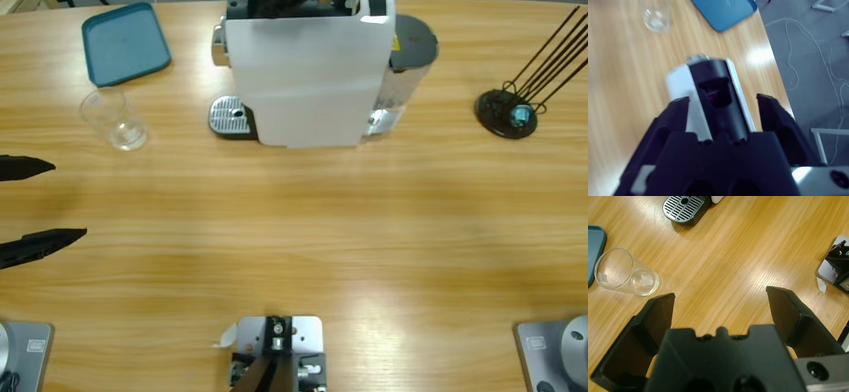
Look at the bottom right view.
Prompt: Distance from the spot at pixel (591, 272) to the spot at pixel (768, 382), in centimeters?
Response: My estimate is 41.3 centimeters.

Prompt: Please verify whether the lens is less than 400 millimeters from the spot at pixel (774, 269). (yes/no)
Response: yes

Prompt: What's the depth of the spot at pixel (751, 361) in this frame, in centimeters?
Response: Close to 4.5 centimeters.

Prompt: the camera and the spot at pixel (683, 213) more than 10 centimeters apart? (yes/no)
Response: yes

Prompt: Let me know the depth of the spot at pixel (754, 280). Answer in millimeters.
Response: 265 millimeters, roughly.

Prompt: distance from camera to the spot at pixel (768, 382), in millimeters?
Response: Looks like 39 millimeters.

